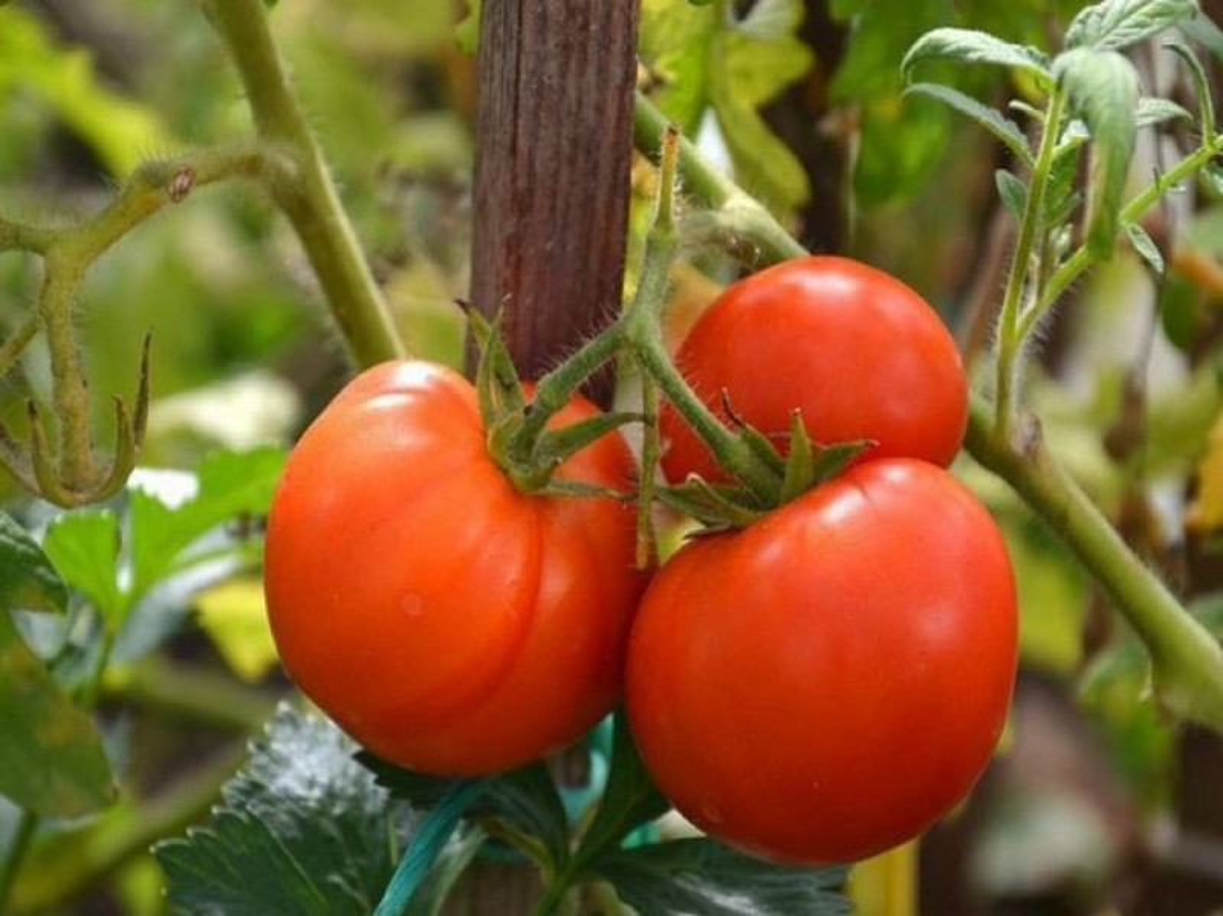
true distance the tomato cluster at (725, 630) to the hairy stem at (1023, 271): 9.3 centimeters
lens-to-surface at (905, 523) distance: 56.0 centimeters
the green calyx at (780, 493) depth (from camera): 57.8 centimeters
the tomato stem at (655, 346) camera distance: 56.6 centimeters
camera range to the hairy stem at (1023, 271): 59.4 centimeters
